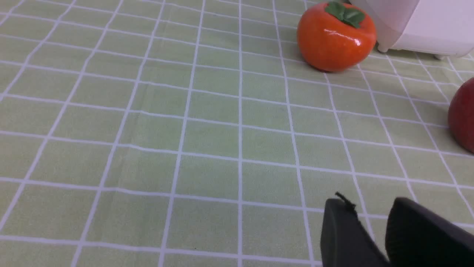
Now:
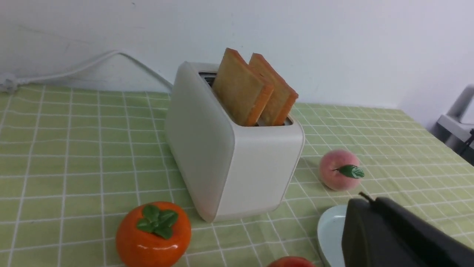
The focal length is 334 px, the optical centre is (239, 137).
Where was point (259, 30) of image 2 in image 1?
out of view
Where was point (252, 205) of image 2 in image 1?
[448, 31]
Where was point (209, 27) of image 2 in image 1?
out of view
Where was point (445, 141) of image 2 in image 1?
out of view
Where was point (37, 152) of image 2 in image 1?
out of view
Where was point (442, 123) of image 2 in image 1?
out of view
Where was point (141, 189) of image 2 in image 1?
hidden
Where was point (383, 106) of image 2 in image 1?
out of view
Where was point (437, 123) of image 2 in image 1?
out of view
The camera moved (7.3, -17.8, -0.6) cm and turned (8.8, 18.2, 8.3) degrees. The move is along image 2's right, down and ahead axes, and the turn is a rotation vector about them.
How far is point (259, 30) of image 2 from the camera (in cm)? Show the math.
In image 1: out of view, so can't triangulate
Estimated depth: about 74.8 cm
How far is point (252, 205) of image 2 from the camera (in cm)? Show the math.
In image 1: (448, 31)
Lens distortion: small
With the camera's turn undone = (448, 31) rotated by (-8.8, -18.2, -8.3) degrees = (306, 77)
Parallax in y = 77 - 205 = -128 px
Pixels from centre = 77 - 137 = -60 px
Depth = (focal length * move down - pixels from centre * move ahead) / parallax = (334 * (-17.8) - (-60) * (-0.6)) / (-128) = (-5945.2 - 36) / (-128) = -5981.2 / (-128) = 46.7 cm
